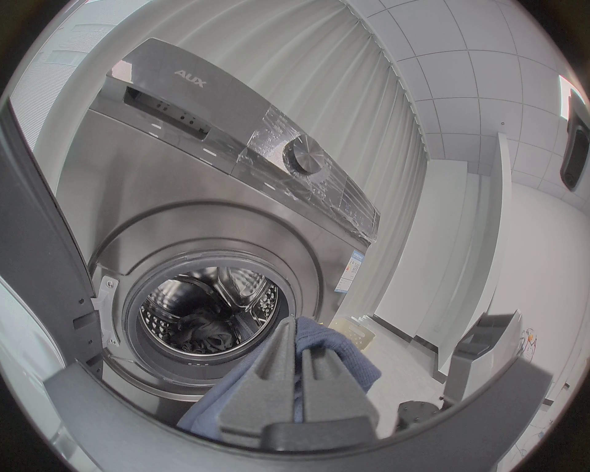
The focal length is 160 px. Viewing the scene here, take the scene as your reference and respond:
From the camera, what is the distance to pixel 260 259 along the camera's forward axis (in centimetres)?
23.7

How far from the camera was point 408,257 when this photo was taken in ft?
6.700

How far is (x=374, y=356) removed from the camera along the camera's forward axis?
1106 mm

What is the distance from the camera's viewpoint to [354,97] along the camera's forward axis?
88.7 centimetres

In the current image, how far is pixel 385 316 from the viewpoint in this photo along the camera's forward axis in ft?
6.493

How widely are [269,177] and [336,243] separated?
188mm

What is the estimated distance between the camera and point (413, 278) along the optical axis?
1.910 m

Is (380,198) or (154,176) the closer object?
(154,176)

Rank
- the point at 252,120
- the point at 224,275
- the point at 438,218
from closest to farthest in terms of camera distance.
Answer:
the point at 252,120, the point at 224,275, the point at 438,218

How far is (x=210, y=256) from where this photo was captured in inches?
7.64

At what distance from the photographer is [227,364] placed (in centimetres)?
30.4

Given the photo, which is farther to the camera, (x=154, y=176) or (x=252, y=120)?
(x=252, y=120)

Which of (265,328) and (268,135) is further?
(265,328)

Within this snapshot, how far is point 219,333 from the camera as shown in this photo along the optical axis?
345 millimetres

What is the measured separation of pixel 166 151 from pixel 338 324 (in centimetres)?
110.0

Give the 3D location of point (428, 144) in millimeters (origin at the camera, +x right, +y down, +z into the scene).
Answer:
(2179, -1469, 1877)

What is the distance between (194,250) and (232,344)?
324mm

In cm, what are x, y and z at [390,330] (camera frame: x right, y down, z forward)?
(137.5, 135.6, 185.4)

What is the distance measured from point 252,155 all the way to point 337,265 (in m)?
0.270

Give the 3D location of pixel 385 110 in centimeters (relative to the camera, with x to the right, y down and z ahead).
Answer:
(85.0, -116.1, 111.8)

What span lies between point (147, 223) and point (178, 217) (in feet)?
0.130

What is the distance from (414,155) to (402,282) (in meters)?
1.789

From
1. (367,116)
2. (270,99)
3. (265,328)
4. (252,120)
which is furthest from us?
(367,116)
